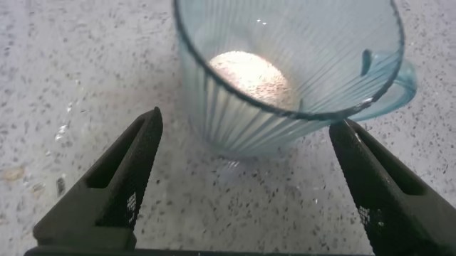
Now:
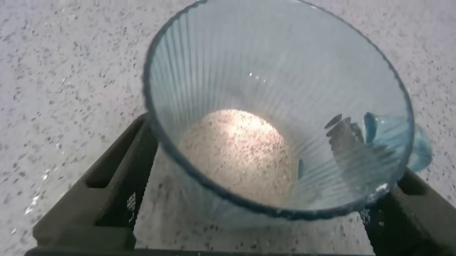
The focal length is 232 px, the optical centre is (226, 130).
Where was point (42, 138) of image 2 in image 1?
[61, 74]
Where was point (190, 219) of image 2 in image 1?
[199, 150]
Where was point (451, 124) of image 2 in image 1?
[447, 78]
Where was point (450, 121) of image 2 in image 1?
[447, 75]
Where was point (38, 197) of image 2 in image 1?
[64, 126]
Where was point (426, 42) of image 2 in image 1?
out of view
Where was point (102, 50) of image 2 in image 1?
out of view
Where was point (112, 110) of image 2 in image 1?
[125, 50]
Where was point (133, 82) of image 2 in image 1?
[143, 24]
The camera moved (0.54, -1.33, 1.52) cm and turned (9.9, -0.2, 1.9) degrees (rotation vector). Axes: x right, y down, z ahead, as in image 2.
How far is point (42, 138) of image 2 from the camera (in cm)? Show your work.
Same point in image 1: (61, 74)
Lens distortion: small
Without the rotation = (61, 74) rotated by (-9.9, 0.2, -1.9) degrees = (65, 120)
Parallax in x = 65 - 42 = 23 px
Pixels from centre = 65 - 226 = -161 px
Depth = (focal length * move right - pixels from centre * move ahead) / parallax = (232 * 0.54 - (-161) * 1.52) / 23 = (125.28 - (-244.72)) / 23 = 370 / 23 = 16.1 cm
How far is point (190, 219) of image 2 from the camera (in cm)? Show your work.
Same point in image 1: (199, 150)
Lens distortion: small
Without the rotation = (199, 150) rotated by (-9.9, 0.2, -1.9) degrees = (200, 192)
Parallax in y = 192 - 219 = -27 px
Pixels from centre = 192 - 130 = 62 px
Depth = (focal length * move down - pixels from centre * move ahead) / parallax = (232 * (-1.33) - 62 * 1.52) / (-27) = (-308.56 - 94.24) / (-27) = -402.8 / (-27) = 14.9 cm
